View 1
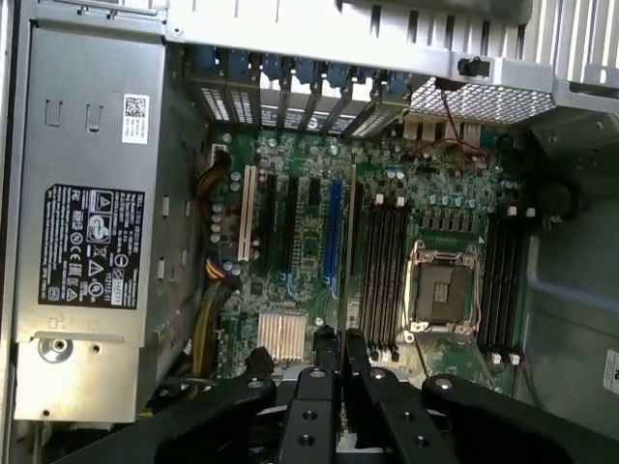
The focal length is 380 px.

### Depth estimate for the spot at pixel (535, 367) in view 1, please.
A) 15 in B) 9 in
A

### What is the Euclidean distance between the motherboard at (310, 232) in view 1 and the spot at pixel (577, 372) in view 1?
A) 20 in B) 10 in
B

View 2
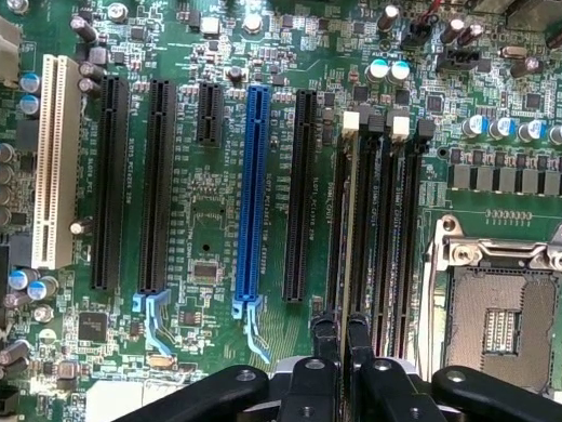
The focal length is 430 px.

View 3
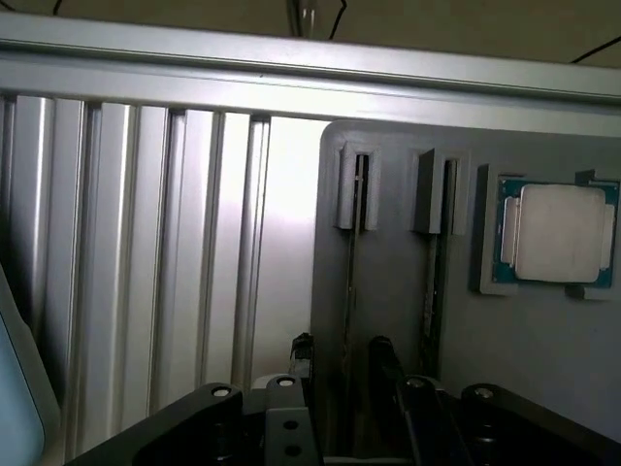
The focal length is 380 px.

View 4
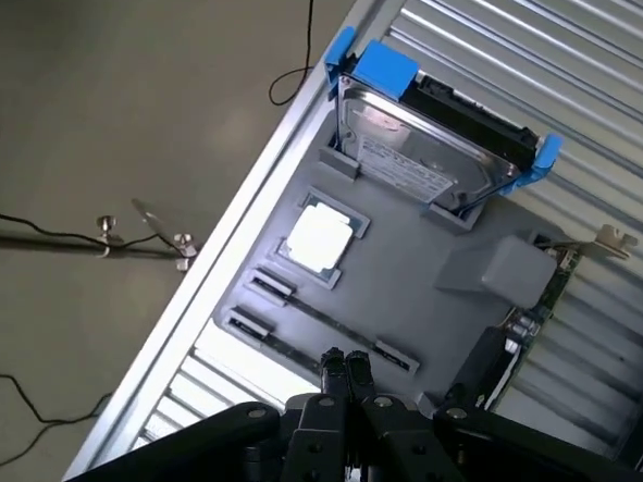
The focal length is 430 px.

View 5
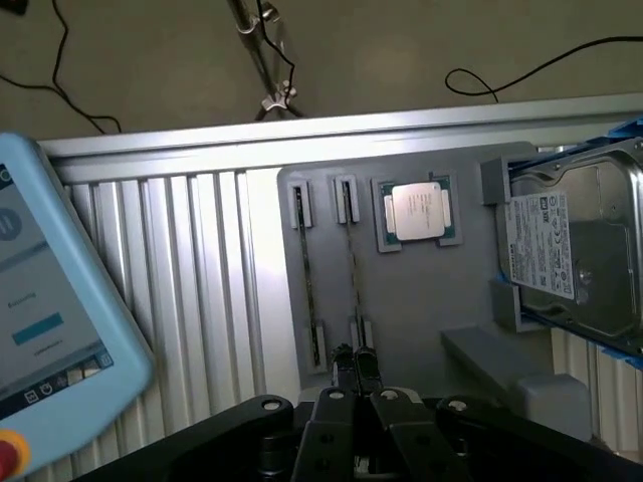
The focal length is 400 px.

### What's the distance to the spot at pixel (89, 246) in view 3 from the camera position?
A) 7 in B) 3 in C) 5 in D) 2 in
A

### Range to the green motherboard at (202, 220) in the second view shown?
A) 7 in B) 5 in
A

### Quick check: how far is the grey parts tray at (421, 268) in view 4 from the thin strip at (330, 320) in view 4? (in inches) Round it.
3 in.

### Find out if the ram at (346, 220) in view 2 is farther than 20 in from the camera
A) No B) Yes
A

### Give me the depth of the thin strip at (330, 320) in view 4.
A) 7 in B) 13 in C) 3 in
B

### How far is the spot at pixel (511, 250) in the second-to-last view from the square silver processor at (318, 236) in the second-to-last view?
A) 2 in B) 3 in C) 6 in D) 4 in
C

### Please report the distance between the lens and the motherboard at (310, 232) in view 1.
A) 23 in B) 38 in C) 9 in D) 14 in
D

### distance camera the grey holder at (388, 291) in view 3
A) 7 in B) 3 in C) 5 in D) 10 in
A

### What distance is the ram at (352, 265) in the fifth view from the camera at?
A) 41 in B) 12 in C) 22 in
B

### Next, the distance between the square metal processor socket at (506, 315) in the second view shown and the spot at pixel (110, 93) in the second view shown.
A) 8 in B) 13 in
A

